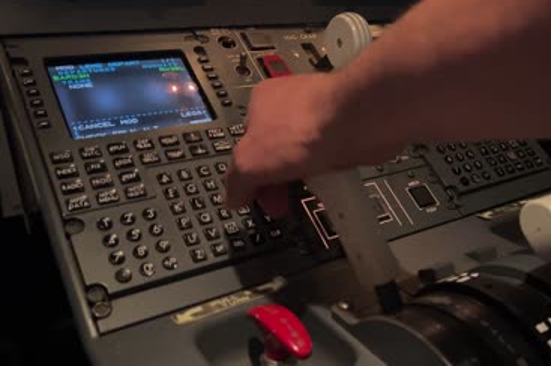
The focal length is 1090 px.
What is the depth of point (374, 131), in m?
0.593
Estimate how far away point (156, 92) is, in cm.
72.7
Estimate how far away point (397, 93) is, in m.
0.570
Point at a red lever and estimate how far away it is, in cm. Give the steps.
Pixel: (283, 332)
Edge pixels: (257, 306), (307, 357)
Size in pixels = sqrt((307 - 257)**2 + (357 - 306)**2) = 71 px
True size ~ 3.9 cm
Depth = focal length * true size / size in pixels = 1090 * 3.9 / 71 = 59.9 cm
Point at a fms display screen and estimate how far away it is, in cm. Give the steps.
Pixel: (126, 95)
Edge pixels: (56, 93), (201, 96)
Size in pixels = sqrt((201 - 56)**2 + (96 - 93)**2) = 145 px
True size ~ 9.6 cm
Depth = focal length * true size / size in pixels = 1090 * 9.6 / 145 = 72.2 cm
